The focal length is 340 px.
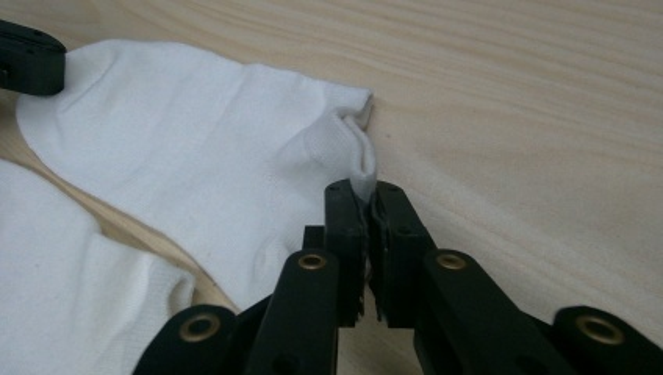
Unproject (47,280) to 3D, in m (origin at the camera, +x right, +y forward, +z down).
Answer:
(-0.103, 0.123, 0.034)

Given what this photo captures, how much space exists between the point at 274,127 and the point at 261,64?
4.6cm

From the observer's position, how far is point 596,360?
50 mm

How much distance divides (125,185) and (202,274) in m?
0.057

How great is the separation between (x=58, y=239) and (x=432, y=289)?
139mm

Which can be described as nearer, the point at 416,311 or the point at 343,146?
the point at 416,311

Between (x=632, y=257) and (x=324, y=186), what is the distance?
93mm

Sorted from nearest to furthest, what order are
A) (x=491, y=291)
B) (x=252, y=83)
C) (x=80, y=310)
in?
1. (x=491, y=291)
2. (x=80, y=310)
3. (x=252, y=83)

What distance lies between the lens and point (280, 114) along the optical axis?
12.7 cm

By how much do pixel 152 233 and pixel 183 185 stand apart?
0.063 ft

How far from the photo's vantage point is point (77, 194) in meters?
0.142

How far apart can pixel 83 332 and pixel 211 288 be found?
0.179 ft

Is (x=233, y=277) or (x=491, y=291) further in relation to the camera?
(x=233, y=277)

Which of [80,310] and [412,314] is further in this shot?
[80,310]

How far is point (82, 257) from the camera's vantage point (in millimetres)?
123

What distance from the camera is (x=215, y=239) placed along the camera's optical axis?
10.2 centimetres

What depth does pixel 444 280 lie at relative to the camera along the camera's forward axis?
0.065m

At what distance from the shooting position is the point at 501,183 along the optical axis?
114 mm

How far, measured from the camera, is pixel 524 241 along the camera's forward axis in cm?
10.5

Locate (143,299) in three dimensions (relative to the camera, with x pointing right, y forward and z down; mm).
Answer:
(-53, 96, 32)

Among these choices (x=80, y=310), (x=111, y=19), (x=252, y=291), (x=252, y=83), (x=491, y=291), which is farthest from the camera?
(x=111, y=19)

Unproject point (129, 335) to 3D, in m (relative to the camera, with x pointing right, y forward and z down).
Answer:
(-0.053, 0.089, 0.039)

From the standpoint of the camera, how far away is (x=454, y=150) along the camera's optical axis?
0.401 ft
